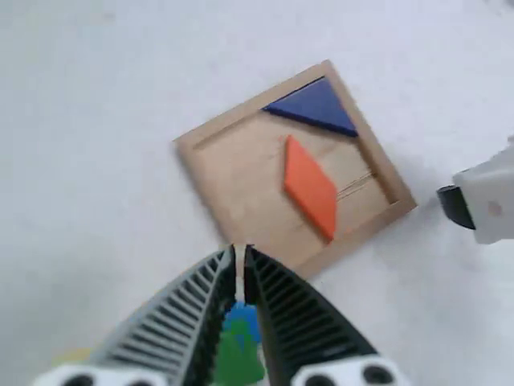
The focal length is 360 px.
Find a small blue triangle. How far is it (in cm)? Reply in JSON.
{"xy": [313, 104], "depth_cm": 26.3}
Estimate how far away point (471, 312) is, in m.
0.243
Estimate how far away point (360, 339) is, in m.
0.086
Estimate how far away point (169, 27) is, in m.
0.276
